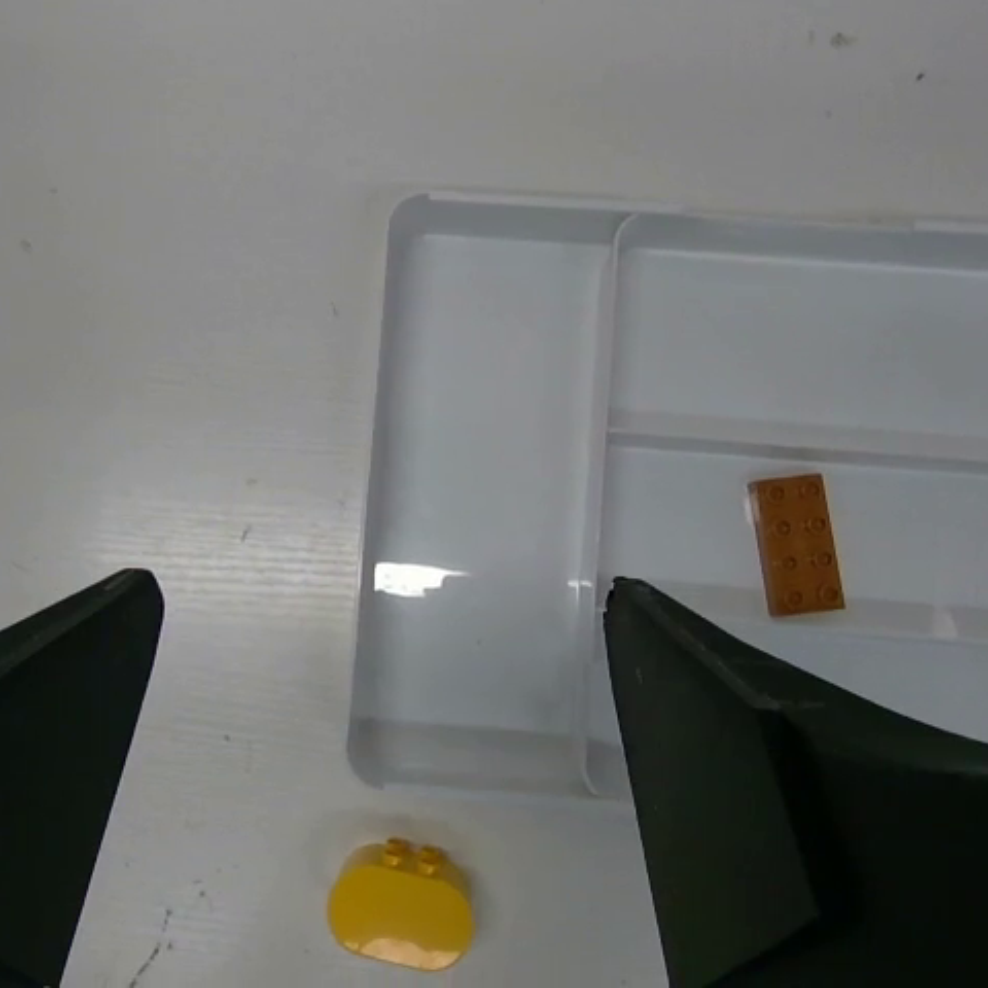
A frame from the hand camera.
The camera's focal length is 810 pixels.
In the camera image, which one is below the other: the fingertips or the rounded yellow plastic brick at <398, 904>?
the rounded yellow plastic brick at <398, 904>
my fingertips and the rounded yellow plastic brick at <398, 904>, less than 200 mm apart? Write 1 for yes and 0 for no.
0
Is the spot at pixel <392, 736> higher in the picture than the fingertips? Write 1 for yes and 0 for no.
0
